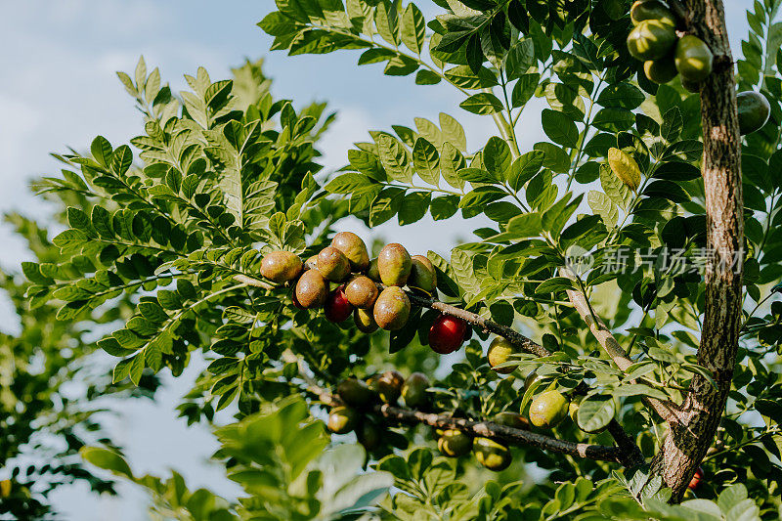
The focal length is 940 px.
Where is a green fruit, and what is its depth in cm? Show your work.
Pixel: (651, 40)
Edge pixels: (628, 48), (675, 31)
Apparent size = √((675 - 628)² + (48 - 31)²) = 50 px
Actual size ≈ 2.9 cm
Distance from the camera = focal length × actual size / apparent size = 940 × 2.9 / 50 = 54.5 cm
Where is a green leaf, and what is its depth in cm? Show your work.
Pixel: (107, 460)
Edge pixels: (79, 449), (132, 472)
Apparent size = √((132 - 79)² + (472 - 449)²) = 58 px
Actual size ≈ 2.7 cm
Distance from the camera = focal length × actual size / apparent size = 940 × 2.7 / 58 = 43.8 cm
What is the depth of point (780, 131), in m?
0.77
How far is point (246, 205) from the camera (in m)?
0.75
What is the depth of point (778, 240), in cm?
73.8
